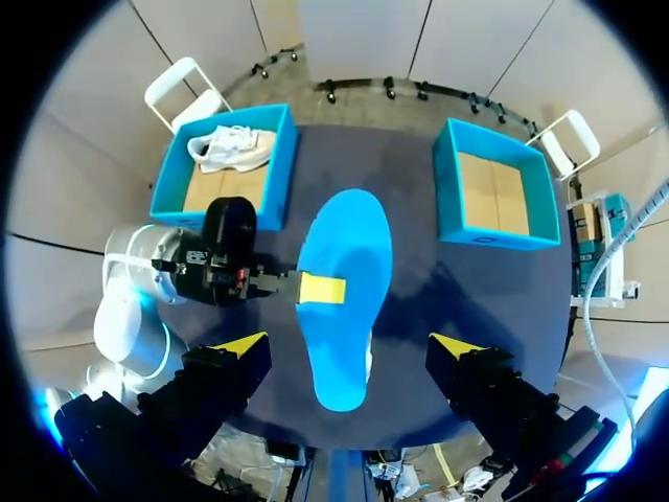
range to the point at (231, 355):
73 millimetres
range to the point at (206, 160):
479 millimetres
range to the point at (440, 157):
516 millimetres
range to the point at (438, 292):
533 millimetres
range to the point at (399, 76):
1340 millimetres
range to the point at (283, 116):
428 millimetres
